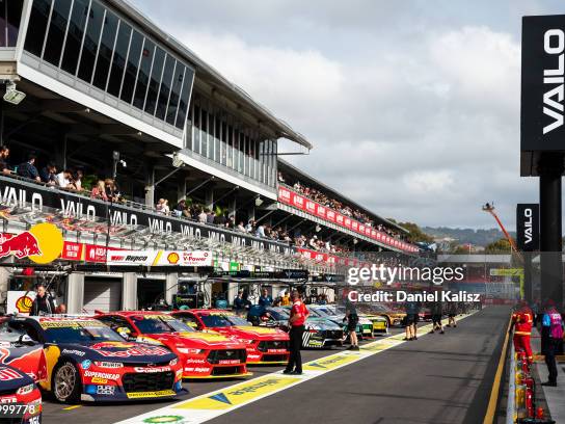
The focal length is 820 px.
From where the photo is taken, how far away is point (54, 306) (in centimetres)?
1963

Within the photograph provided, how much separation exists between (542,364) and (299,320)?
839cm

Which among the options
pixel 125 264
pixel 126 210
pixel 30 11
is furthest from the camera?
pixel 126 210

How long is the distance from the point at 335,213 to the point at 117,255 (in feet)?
179

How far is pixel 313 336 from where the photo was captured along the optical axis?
24.4m

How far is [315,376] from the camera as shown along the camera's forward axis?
16722mm

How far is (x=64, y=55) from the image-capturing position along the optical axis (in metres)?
26.8

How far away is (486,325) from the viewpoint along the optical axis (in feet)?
144

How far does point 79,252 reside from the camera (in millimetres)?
20225

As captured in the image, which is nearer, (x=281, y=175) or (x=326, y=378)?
(x=326, y=378)

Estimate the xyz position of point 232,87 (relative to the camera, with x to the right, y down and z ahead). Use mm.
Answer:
(-2620, -6455, 42800)

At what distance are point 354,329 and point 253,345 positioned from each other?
7.28 m

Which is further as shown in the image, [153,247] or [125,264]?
[153,247]

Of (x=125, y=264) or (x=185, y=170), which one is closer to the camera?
(x=125, y=264)

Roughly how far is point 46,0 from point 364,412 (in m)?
18.2

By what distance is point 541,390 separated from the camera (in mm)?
15368

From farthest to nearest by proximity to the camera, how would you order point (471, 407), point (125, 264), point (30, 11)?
point (30, 11), point (125, 264), point (471, 407)

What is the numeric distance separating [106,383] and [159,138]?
79.0ft

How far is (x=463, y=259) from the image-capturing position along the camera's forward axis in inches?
1275

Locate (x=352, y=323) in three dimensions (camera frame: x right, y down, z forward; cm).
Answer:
(215, 342, 2526)

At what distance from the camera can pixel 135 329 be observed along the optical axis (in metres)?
15.8

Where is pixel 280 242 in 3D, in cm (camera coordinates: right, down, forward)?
(-10, 194, 5213)

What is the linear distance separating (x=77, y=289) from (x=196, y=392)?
1740 cm
